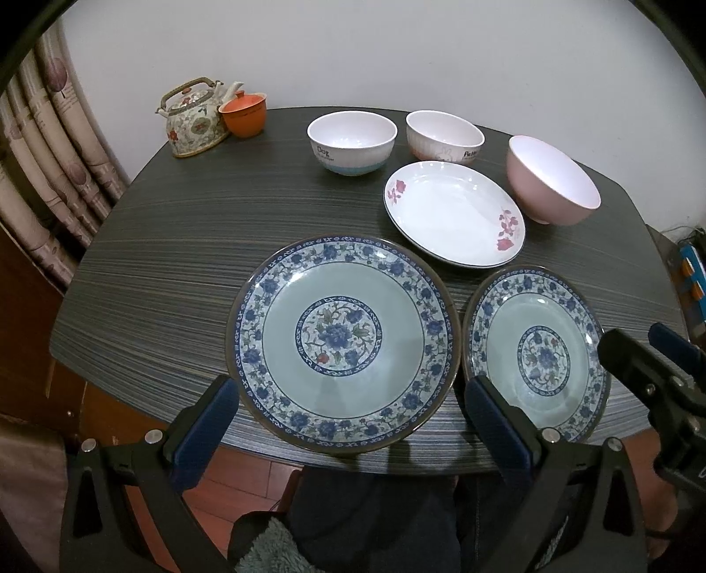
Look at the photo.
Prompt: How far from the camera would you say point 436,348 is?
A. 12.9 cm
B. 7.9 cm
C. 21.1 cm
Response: C.

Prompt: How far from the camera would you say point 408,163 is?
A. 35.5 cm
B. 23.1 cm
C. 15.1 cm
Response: A.

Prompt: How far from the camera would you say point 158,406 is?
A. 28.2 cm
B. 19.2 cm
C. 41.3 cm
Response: B.

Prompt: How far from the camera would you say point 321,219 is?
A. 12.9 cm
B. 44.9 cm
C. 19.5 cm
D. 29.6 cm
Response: D.

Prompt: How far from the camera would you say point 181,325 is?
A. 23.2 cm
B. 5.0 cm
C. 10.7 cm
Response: A.

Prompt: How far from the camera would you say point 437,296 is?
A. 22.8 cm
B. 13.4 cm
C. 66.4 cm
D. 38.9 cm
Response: A.

